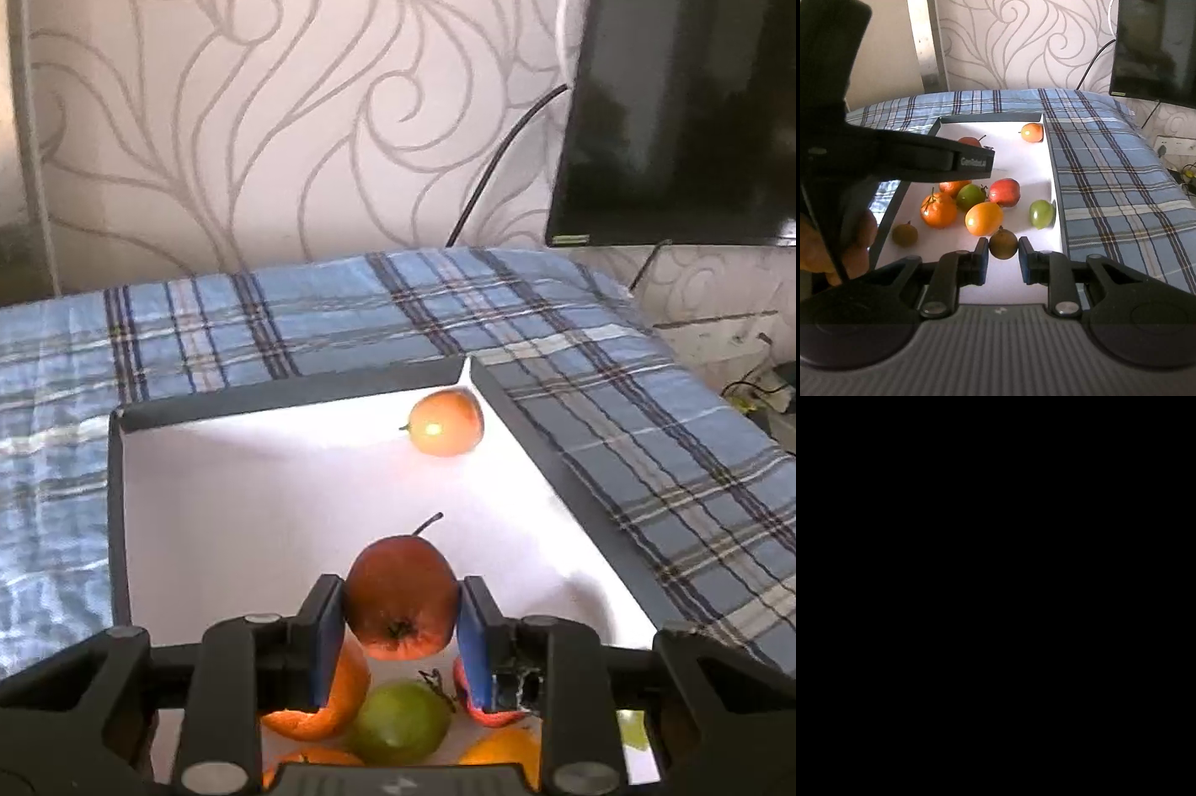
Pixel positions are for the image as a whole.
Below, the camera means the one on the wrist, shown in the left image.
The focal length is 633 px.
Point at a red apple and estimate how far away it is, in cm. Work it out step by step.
Location: (402, 600)
Opposite edges: (400, 536), (400, 661)
Apparent span = 661 - 536 = 125 px
Physical span ≈ 3.0 cm
Distance from the camera = focal length * physical span / apparent span = 633 * 3.0 / 125 = 15.2 cm
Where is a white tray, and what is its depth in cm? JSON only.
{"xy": [269, 498], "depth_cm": 26.9}
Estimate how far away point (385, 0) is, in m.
0.436
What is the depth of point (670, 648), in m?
0.088
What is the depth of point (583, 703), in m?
0.076
